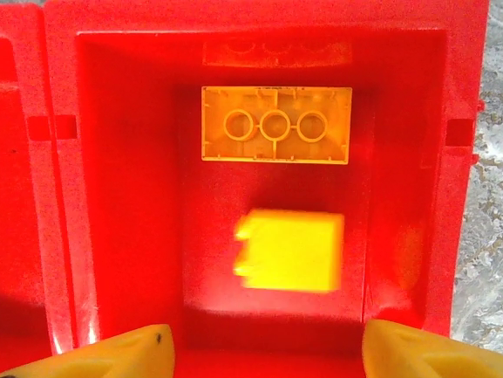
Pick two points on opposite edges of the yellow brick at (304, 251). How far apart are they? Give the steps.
Physical size ≈ 4.4 cm
Edge pixels: (241, 247), (340, 254)
Apparent size = √((340 − 241)² + (254 − 247)²) = 99 px
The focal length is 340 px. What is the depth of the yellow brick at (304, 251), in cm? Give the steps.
Distance = focal length × physical size ÷ apparent size = 340 × 4.4 ÷ 99 = 15.1 cm
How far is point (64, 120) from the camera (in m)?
0.10
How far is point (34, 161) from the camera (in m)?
0.10
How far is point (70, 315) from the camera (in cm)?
11.0
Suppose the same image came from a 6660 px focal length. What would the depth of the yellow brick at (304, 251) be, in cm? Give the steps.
Distance = focal length × physical size ÷ apparent size = 6660 × 4.4 ÷ 99 = 296.0 cm
